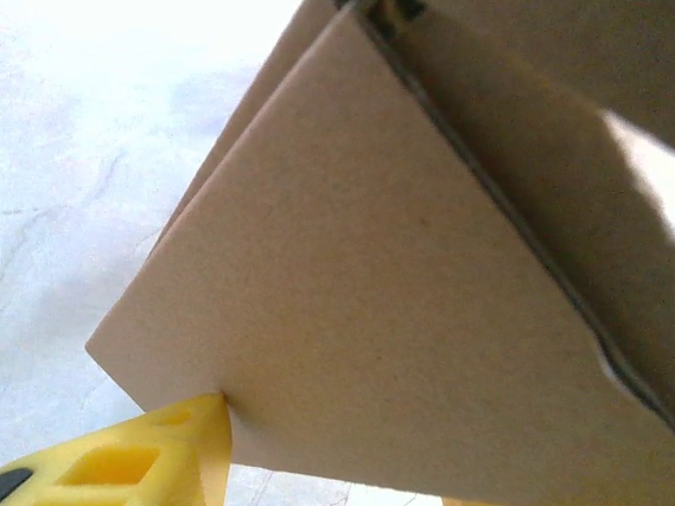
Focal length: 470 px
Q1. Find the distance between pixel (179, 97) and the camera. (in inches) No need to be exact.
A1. 13in.

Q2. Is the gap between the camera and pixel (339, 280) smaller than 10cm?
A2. Yes.

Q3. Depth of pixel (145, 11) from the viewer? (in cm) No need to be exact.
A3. 39cm.

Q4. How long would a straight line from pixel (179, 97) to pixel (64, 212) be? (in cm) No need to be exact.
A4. 12cm.

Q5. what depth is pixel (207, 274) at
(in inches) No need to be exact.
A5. 3in.

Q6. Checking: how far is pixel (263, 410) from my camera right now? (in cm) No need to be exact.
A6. 8cm.

